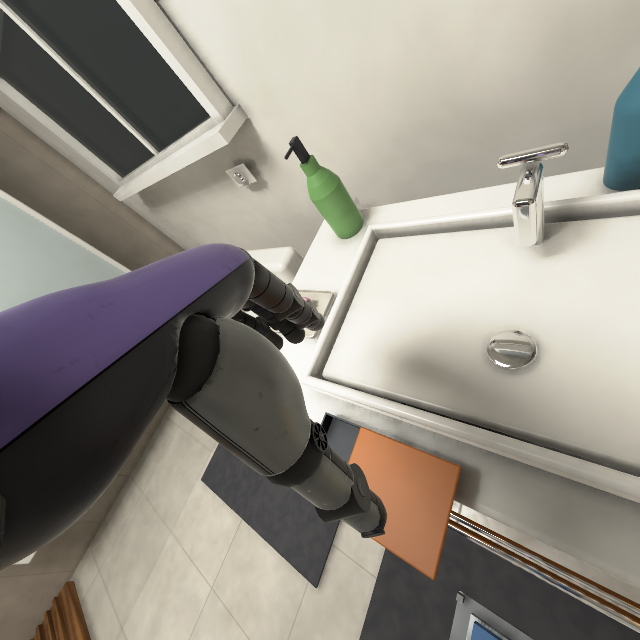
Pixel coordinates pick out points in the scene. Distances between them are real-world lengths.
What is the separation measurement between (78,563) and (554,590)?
8.627ft

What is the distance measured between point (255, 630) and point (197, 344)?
1.616 metres

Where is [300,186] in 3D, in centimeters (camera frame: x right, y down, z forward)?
(-7.4, -51.0, 112.0)

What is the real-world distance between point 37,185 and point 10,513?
226.4 centimetres

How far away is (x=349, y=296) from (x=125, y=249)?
1945 millimetres

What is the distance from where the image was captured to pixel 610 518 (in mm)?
288

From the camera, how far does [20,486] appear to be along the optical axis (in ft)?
0.223

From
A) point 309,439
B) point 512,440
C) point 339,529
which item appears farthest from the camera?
point 339,529

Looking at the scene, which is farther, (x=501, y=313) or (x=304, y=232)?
(x=304, y=232)

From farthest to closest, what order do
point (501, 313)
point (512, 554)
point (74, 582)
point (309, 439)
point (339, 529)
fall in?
point (74, 582), point (339, 529), point (512, 554), point (501, 313), point (309, 439)

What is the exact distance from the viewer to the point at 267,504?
1.383m

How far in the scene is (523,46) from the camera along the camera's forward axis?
0.549 metres

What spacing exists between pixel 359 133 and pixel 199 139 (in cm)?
53.2

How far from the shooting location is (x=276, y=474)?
5.92 inches

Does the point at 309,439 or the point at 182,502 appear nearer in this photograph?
the point at 309,439

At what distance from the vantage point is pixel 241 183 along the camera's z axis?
1141mm

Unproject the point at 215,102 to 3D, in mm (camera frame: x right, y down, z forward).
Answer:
(-310, -645, 869)

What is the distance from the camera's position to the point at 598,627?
73.0 cm

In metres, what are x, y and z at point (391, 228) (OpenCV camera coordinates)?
(0.150, -0.192, 0.614)

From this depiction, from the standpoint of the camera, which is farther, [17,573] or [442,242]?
[17,573]

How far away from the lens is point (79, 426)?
0.247ft

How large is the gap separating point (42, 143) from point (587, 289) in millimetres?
2410

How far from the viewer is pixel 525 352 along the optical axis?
14.54 inches
